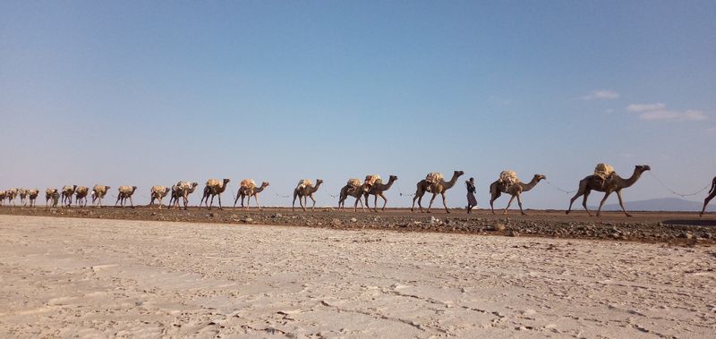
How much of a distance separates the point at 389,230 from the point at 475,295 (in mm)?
11391

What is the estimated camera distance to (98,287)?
6.70 metres

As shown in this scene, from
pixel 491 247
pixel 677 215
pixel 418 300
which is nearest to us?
pixel 418 300

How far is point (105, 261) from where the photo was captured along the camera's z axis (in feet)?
30.4

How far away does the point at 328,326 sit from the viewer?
15.4 ft

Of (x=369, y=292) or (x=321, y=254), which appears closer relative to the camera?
(x=369, y=292)

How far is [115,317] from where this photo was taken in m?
5.07

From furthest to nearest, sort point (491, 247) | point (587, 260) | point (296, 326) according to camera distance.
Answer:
point (491, 247)
point (587, 260)
point (296, 326)

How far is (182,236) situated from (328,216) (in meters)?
11.5

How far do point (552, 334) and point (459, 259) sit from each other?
16.1 feet

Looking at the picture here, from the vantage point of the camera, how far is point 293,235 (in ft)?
49.4

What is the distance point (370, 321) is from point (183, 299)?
7.98ft

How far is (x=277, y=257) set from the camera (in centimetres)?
984

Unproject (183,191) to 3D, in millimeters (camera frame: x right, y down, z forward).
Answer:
(-16460, 2105, 47375)

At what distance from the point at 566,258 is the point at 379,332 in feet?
19.9

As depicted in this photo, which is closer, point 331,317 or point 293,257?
point 331,317

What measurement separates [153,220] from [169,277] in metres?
19.2

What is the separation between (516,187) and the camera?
2656cm

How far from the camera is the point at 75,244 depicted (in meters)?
12.3

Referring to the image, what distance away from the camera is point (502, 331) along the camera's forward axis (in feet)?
14.8

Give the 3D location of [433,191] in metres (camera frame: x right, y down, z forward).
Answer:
(4.68, 1.39, 31.19)

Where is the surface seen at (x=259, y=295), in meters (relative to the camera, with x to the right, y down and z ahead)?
(-1.21, 1.54, 6.16)

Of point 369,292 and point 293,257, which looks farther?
point 293,257
